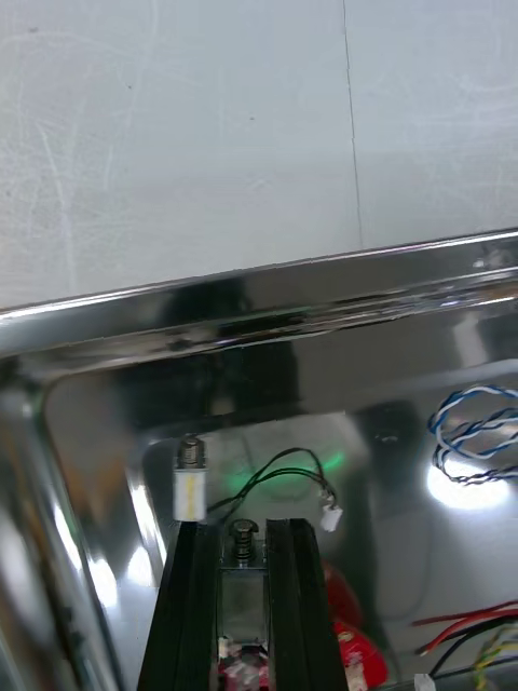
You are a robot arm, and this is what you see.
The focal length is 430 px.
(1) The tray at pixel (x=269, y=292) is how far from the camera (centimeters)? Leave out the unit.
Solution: 11.2
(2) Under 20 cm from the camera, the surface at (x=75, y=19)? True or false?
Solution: True.
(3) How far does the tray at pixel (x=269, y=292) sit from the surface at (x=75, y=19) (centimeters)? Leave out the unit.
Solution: 9.4
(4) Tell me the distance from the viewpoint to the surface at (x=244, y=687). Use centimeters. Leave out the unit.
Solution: 16.7
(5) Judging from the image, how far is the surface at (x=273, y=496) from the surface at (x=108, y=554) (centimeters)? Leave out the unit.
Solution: 6.7
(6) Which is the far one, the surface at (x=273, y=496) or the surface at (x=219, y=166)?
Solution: surface at (x=273, y=496)
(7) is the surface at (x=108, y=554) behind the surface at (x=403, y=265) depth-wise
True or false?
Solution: True.
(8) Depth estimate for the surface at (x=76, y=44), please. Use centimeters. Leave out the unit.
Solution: 11.9
